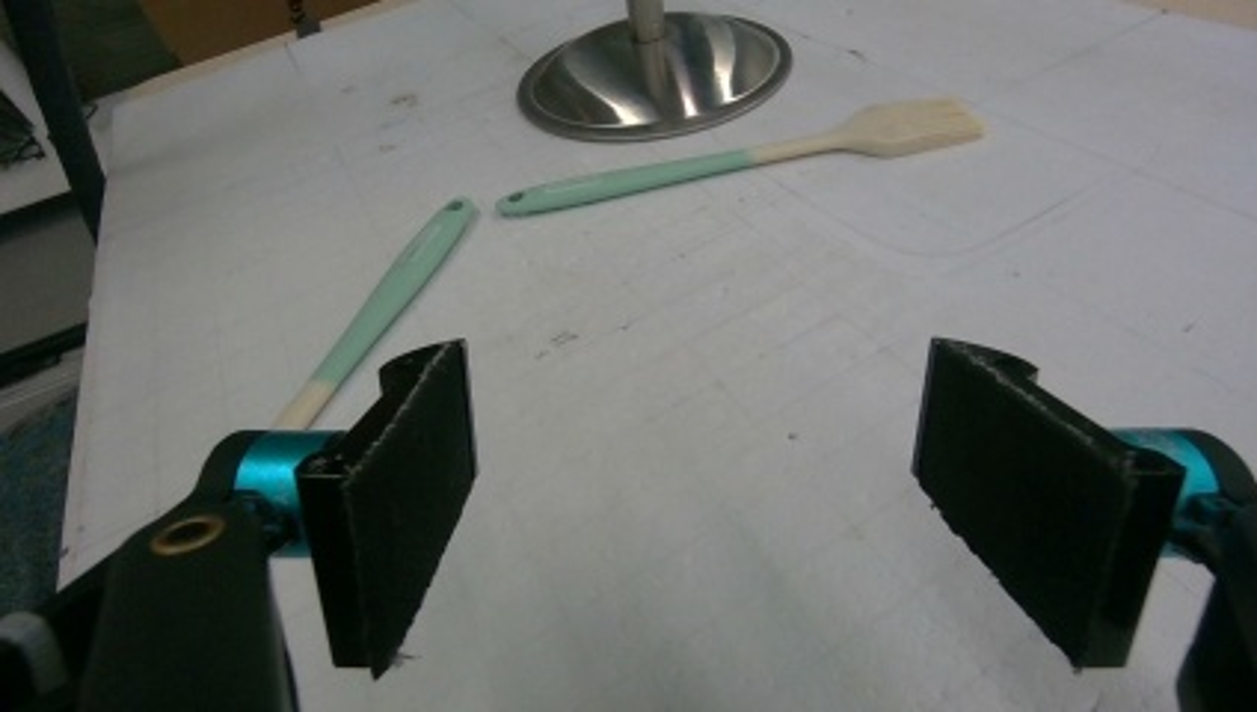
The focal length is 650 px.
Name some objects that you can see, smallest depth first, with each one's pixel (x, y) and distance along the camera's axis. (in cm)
green handled utensil: [428, 250]; 25.8 cm
green handled utensil: [899, 129]; 26.7 cm
round metal stand: [698, 72]; 32.7 cm

